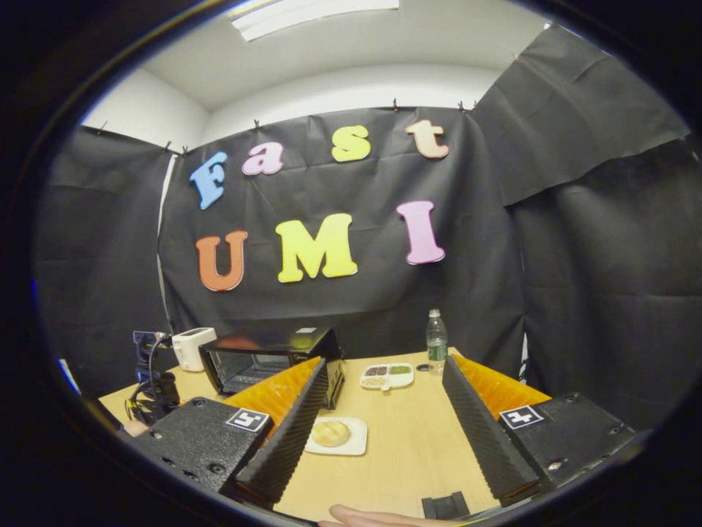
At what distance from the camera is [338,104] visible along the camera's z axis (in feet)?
3.793

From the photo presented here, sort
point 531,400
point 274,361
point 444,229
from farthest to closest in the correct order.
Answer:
point 444,229, point 274,361, point 531,400

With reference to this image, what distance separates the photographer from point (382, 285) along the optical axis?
37.34 inches

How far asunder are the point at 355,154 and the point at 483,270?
0.865m

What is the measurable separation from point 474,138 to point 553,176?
0.613 meters

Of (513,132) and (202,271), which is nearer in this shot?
(513,132)

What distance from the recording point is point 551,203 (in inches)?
23.42

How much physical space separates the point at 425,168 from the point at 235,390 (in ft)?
4.050

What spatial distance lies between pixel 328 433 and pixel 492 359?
876mm

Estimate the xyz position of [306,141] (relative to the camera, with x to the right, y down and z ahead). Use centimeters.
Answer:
(-25.3, -72.0, 106.5)

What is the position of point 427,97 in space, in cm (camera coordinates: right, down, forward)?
(44.9, -125.4, 111.5)

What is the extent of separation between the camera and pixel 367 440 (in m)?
0.333

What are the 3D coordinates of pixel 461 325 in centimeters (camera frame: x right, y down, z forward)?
(46.6, 30.3, 89.2)

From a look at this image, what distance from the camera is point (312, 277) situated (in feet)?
3.224

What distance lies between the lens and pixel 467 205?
37.56 inches

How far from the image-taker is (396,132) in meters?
1.041

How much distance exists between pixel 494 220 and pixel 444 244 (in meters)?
0.288

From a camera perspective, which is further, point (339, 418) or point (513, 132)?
point (513, 132)

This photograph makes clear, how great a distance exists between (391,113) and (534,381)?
5.719 ft

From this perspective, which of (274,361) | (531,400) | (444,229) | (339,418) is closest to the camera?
(531,400)

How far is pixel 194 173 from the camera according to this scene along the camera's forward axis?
1082mm

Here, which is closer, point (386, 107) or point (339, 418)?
point (339, 418)

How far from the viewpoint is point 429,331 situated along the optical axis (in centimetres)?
60.3
